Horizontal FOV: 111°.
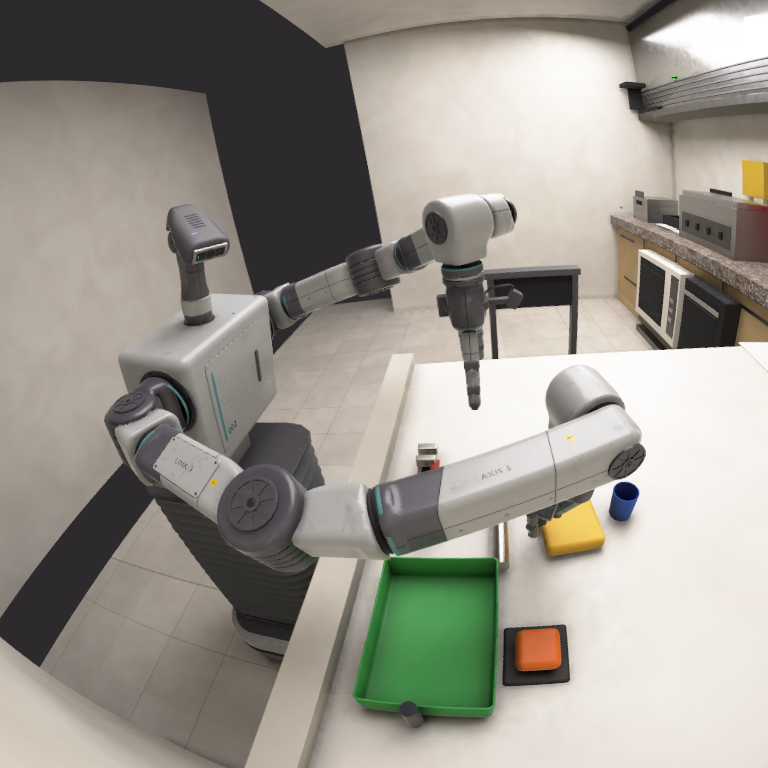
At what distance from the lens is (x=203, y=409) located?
2.205 feet

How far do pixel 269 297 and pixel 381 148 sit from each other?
3.245 metres

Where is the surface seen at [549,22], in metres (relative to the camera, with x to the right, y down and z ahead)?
(1.559, -3.406, 2.404)

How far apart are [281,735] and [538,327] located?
11.472 feet

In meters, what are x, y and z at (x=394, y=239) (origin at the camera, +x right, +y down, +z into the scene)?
(0.107, -1.475, 3.876)

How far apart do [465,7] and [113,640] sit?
16.185ft

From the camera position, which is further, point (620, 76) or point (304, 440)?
point (620, 76)

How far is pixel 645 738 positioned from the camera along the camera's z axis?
0.264 meters

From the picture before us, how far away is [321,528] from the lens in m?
0.359

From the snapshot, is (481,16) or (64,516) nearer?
(64,516)

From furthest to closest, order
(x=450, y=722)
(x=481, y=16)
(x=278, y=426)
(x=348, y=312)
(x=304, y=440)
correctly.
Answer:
(x=348, y=312) → (x=481, y=16) → (x=278, y=426) → (x=304, y=440) → (x=450, y=722)

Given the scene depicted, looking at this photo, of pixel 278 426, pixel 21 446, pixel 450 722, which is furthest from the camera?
pixel 21 446

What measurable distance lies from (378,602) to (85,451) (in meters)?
2.722

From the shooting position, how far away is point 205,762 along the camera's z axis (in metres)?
0.677

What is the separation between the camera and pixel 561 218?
3429 millimetres

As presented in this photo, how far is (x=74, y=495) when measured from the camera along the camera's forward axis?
2078 mm

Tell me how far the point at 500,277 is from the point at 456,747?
64.97 inches

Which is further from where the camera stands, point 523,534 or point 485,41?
point 485,41

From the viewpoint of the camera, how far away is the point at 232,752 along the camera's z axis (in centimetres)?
87.2

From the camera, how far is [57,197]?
1.906 metres

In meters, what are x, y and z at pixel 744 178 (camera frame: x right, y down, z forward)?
(2.621, -1.494, 1.755)

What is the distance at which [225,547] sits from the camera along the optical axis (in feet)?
3.007

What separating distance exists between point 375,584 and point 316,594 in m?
0.098
